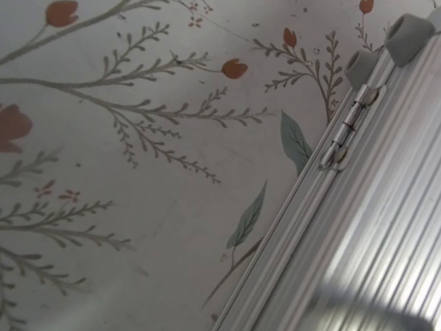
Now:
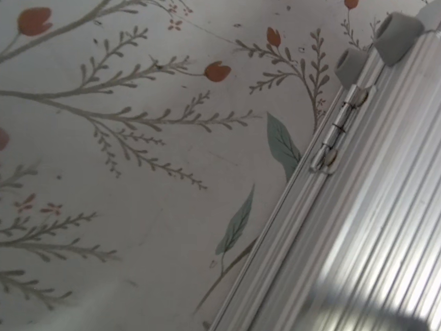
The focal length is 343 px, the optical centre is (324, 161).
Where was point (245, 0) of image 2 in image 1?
[264, 1]
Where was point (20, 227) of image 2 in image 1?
[38, 212]
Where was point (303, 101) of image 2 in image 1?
[316, 100]
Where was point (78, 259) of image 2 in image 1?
[93, 246]
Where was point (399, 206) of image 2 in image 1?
[413, 200]
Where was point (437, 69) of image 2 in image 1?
out of view
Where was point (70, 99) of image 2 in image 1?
[92, 89]
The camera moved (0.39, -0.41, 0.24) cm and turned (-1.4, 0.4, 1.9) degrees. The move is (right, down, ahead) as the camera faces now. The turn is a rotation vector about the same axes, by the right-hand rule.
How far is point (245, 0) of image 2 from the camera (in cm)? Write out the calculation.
Match in image 1: (264, 1)
Lens distortion: small, but non-square pixels can throw off triangulation
Depth by eye ~ 14.6 cm
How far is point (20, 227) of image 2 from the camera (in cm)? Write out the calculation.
Match in image 1: (38, 212)
Lens distortion: small, but non-square pixels can throw off triangulation
Depth by eye ~ 12.0 cm
